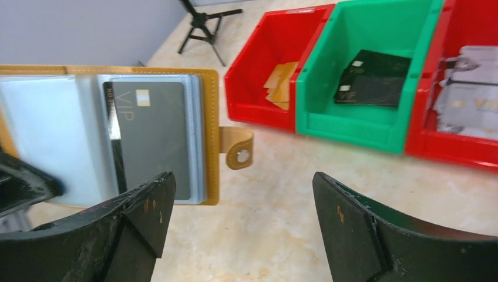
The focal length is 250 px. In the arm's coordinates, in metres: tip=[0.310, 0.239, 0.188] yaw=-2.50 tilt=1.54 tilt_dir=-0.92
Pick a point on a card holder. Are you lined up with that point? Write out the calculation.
Card holder: at (227, 140)
Going straight down, the gripper lands at: (316, 250)
Offset right in the picture ≈ -0.016 m
Offset up in the picture ≈ 0.040 m
Picture right, in the arm's axes = (cos(yaw), sin(yaw)) = (cos(-2.50), sin(-2.50)) = (-0.801, -0.598)
Picture up, in the arm's axes = (-sin(yaw), cos(yaw)) = (0.598, -0.801)
Move = offset right · picture right + offset up · picture up = -0.016 · (-0.801, -0.598) + 0.040 · (0.598, -0.801) = (0.037, -0.022) m
Target = tip + move = (0.310, 0.239) + (0.037, -0.022) = (0.347, 0.217) m
Distance to move = √(0.037² + (-0.022)²) = 0.043 m
Lined up (within 0.02 m)? 0.043 ≥ 0.02, so no
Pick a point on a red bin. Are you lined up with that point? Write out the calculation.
Red bin: at (288, 32)
Going straight down, the gripper lands at: (316, 250)
Offset right in the picture ≈ 0.026 m, after correcting for the viewing angle (in raw pixels, the point is left of the landing spot)
Offset up in the picture ≈ 0.316 m
Picture right, in the arm's axes = (cos(yaw), sin(yaw)) = (cos(-2.50), sin(-2.50)) = (-0.801, -0.598)
Picture up, in the arm's axes = (-sin(yaw), cos(yaw)) = (0.598, -0.801)
Move = offset right · picture right + offset up · picture up = 0.026 · (-0.801, -0.598) + 0.316 · (0.598, -0.801) = (0.168, -0.269) m
Target = tip + move = (0.310, 0.239) + (0.168, -0.269) = (0.478, -0.030) m
Distance to move = √(0.168² + (-0.269)²) = 0.317 m
Lined up (within 0.02 m)? 0.317 ≥ 0.02, so no
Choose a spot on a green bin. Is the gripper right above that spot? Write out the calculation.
Green bin: at (388, 26)
Going straight down, the gripper lands at: (316, 250)
Offset right in the picture ≈ 0.152 m
Offset up in the picture ≈ 0.241 m
Picture right, in the arm's axes = (cos(yaw), sin(yaw)) = (cos(-2.50), sin(-2.50)) = (-0.801, -0.598)
Picture up, in the arm's axes = (-sin(yaw), cos(yaw)) = (0.598, -0.801)
Move = offset right · picture right + offset up · picture up = 0.152 · (-0.801, -0.598) + 0.241 · (0.598, -0.801) = (0.022, -0.284) m
Target = tip + move = (0.310, 0.239) + (0.022, -0.284) = (0.332, -0.045) m
Distance to move = √(0.022² + (-0.284)²) = 0.285 m
Lined up (within 0.02 m)? 0.285 ≥ 0.02, so no
